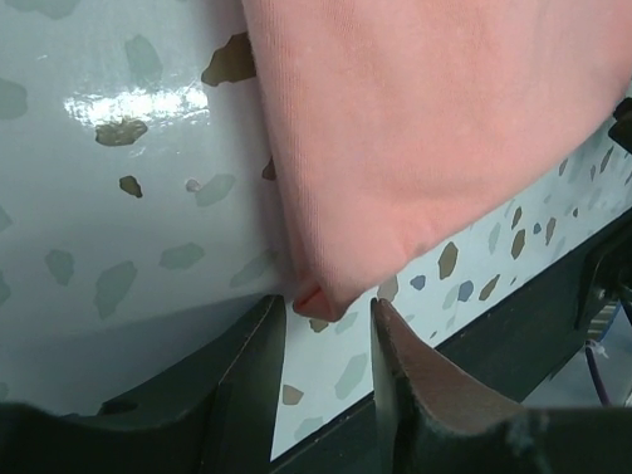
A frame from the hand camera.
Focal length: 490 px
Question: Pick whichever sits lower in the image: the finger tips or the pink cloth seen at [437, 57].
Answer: the finger tips

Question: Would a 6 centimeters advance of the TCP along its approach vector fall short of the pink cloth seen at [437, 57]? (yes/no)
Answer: no

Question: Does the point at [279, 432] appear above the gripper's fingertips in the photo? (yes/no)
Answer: no

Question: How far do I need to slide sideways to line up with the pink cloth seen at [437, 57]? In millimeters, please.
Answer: right: 33 millimeters

